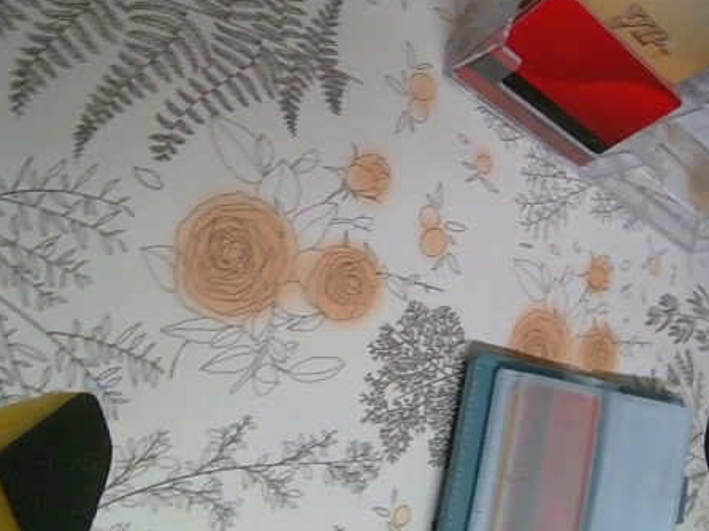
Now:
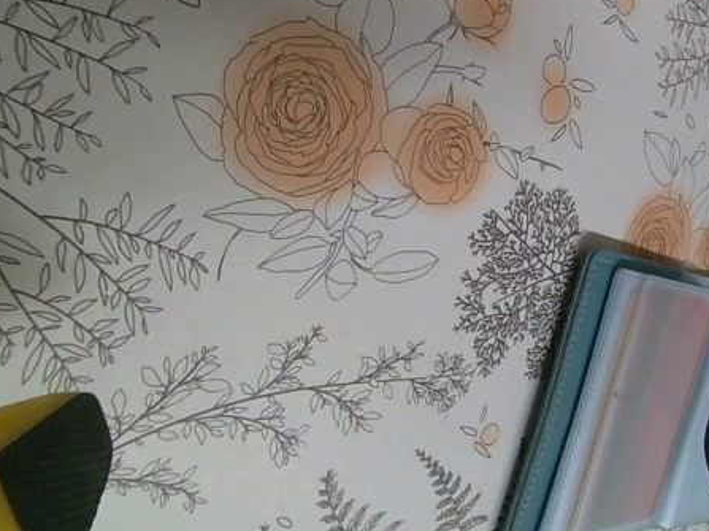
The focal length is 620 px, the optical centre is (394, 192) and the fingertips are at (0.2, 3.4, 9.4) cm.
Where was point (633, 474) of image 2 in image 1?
out of view
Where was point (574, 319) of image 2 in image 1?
[465, 412]
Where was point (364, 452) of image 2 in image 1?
[289, 526]
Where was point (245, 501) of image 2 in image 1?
out of view
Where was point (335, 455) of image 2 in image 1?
[264, 527]
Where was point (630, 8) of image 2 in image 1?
[488, 168]
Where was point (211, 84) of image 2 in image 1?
[168, 239]
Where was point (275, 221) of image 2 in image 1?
[214, 334]
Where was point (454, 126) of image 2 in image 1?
[350, 261]
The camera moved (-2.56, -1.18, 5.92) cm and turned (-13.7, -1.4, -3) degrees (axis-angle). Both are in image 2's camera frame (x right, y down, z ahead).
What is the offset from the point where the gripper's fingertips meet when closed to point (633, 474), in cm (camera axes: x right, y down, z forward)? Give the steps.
Same point in image 1: out of view, so can't triangulate
Estimated depth ≈ 21.7 cm
Right of the camera ≈ 8.5 cm
Down from the camera ≈ 10.0 cm
Offset = (right, down, depth) − fingertips = (8.5, 10.0, 21.7) − (0.2, 3.4, 9.4) = (8.3, 6.6, 12.3) cm
Would closing now pinch that exact spot? no
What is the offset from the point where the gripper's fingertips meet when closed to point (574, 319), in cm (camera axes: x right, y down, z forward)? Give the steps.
Same point in image 1: (465, 412)
Lens distortion: small
Without the rotation = (465, 412) rotated by (13.7, 1.4, 3) degrees = (469, 259)
Disparity in x = 469 − 574 = -105 px
Pixels from centre = 469 − 394 = 75 px
Depth = (focal length × move right − pixels from centre × move ahead) / disparity = (620 × (-2.56) − 75 × 5.92) / (-105) = (-1587.2 − 444) / (-105) = -2031.2 / (-105) = 19.3 cm
Right of the camera = (x − centre x) × depth / focal length = (574 − 394) × 19.3 / 620 = 5.6 cm
Down from the camera = (y − centre y) × depth / focal length = (319 − 192) × 19.3 / 620 = 4.0 cm
Offset = (right, down, depth) − fingertips = (5.6, 4.0, 19.3) − (0.2, 3.4, 9.4) = (5.4, 0.6, 9.9) cm
Would closing now pinch that exact spot? no
